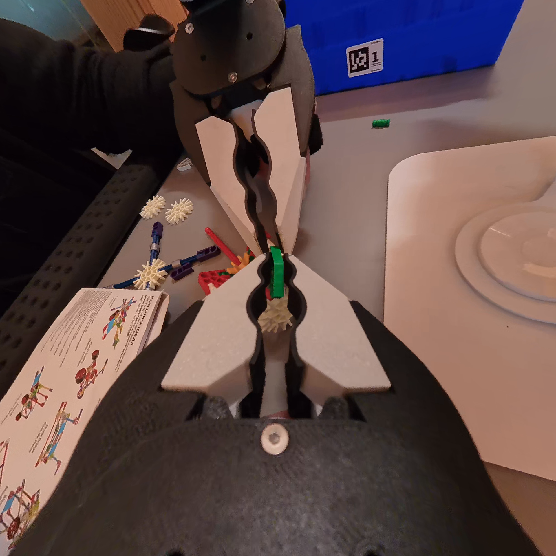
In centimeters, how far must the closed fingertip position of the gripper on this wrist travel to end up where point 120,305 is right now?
15.4

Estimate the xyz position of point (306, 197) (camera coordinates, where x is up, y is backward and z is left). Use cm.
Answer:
(8.2, -23.8, -2.9)

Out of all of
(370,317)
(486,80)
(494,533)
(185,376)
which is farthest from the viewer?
(486,80)

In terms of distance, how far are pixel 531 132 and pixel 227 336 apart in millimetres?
288

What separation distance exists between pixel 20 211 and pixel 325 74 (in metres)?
0.433

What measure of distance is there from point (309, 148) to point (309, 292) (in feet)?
0.399

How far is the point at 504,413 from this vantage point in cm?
11.6

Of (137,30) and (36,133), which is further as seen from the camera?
(137,30)

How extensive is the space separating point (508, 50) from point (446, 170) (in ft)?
0.625

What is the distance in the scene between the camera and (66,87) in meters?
0.299

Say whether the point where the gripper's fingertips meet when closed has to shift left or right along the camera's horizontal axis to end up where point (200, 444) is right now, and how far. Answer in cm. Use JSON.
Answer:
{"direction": "left", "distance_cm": 1.7}

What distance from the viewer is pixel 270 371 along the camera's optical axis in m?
0.165

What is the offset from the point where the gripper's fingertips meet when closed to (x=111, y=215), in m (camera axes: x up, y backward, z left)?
(0.067, -0.151, 0.218)

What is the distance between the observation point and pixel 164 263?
25.1 cm

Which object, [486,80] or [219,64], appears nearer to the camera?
[219,64]

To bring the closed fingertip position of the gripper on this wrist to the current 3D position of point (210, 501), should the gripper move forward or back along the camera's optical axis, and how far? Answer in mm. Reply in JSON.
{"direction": "back", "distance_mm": 111}

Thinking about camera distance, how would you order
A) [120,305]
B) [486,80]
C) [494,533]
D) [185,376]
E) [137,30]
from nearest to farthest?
[494,533]
[185,376]
[120,305]
[486,80]
[137,30]

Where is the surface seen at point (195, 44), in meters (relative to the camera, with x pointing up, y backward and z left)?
(0.144, -0.144, 0.051)

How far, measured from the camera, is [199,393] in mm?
62

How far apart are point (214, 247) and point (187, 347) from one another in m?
0.178

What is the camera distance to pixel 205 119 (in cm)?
15.1

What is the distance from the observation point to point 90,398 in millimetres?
171

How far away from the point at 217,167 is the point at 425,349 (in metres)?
0.172

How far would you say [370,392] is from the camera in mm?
63

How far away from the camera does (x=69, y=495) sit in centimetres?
4.5

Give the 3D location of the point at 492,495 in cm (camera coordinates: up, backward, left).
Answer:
(-4.2, -4.5, -4.2)
